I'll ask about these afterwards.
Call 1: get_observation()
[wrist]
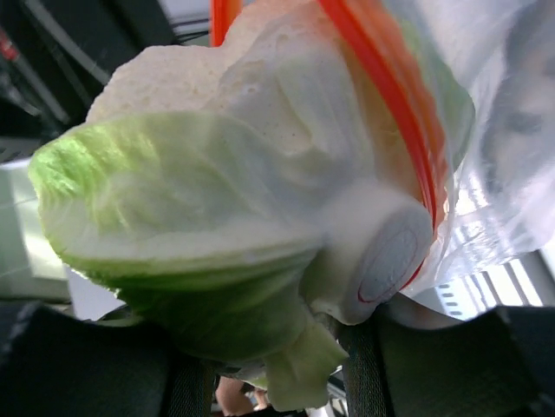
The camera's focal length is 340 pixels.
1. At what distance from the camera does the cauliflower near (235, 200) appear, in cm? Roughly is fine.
7
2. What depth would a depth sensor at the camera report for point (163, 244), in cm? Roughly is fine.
6
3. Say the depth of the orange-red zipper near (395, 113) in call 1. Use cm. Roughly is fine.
9
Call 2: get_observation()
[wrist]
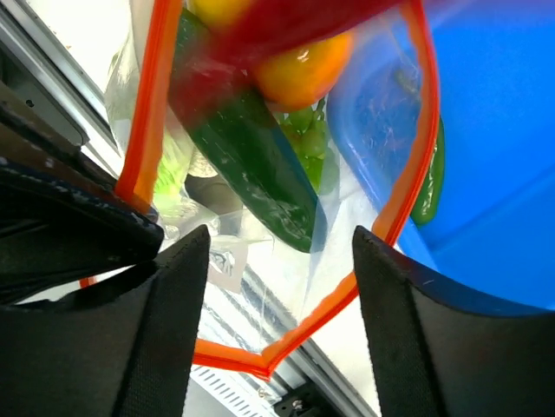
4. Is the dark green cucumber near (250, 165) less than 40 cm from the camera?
Yes
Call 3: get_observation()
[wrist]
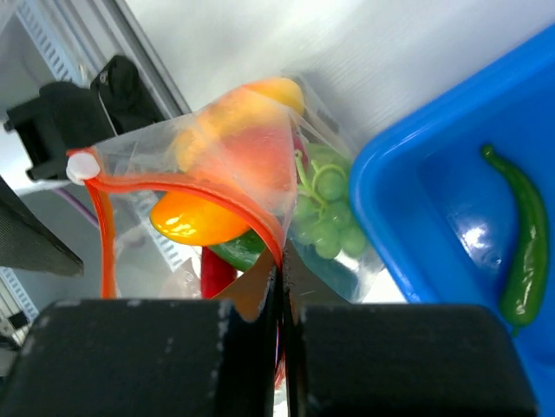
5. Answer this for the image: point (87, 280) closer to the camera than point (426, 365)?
No
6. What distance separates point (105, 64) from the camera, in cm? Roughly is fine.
41
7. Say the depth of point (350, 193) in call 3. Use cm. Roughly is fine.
23
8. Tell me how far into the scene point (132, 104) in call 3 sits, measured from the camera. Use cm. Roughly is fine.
38
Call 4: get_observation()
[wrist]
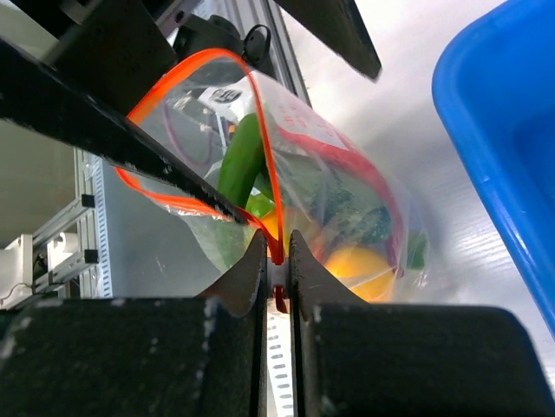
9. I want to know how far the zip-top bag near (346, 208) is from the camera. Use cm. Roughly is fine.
22
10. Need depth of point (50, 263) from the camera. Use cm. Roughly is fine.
80
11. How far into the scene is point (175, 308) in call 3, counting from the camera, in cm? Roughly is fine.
3
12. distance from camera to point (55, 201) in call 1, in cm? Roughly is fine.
7
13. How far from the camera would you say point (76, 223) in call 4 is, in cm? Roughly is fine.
76
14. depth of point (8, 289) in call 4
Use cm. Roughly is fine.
78
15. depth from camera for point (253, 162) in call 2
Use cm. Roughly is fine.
19
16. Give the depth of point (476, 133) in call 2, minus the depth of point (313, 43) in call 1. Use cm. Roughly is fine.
29
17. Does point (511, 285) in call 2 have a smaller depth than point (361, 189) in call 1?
No
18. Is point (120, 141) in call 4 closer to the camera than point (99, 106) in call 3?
Yes
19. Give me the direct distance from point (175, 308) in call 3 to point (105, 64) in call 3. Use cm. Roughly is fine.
47
